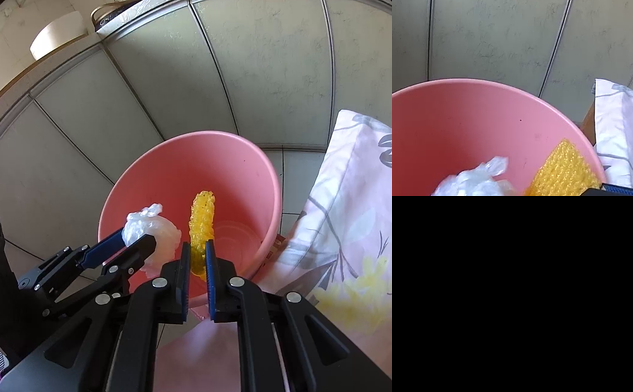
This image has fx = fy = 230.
How far is the point at column 619, row 43 from where the picture was taken? Answer in centimetres.
Answer:
The point at column 619, row 43 sits about 77.7 cm away.
I want to know how far the point at column 555, row 86 is from the camera. Answer in centimetres.
Answer:
Roughly 84.5 cm from the viewpoint.
In this picture, how far from the camera is the point at column 470, row 128? Answer in centimetres.
Answer:
Looks like 27.2 cm.
What depth would a depth sensor at the camera report for the point at column 612, row 154? Answer in centimetres.
Answer:
Around 22.9 cm.
The point at column 398, row 167: how much farther than the point at column 541, row 189? Answer in centimetres.
Answer:
Roughly 7.4 cm.
